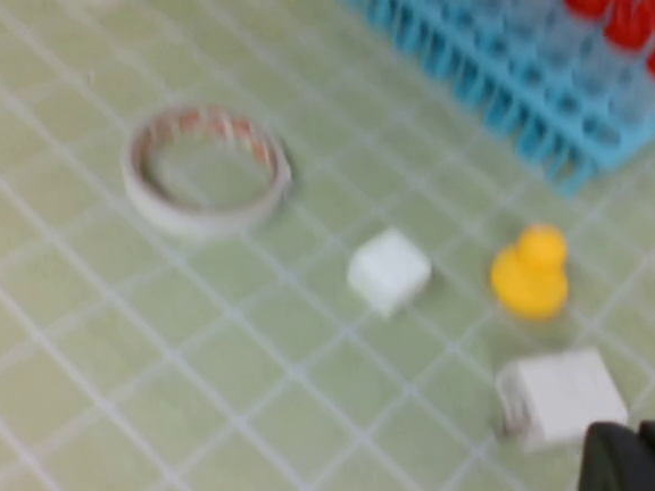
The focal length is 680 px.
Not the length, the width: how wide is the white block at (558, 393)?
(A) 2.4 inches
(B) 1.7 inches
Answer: A
